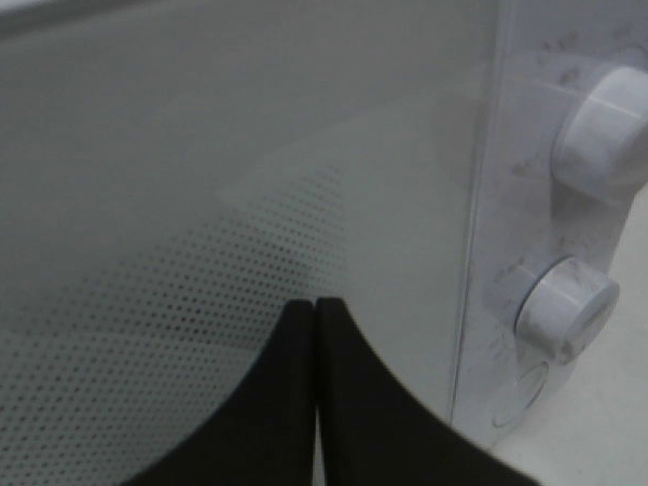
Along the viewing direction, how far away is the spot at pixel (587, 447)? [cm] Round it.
28

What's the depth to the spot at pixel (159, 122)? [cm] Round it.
9

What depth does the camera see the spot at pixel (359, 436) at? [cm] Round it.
7

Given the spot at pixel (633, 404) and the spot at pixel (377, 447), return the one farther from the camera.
spot at pixel (633, 404)

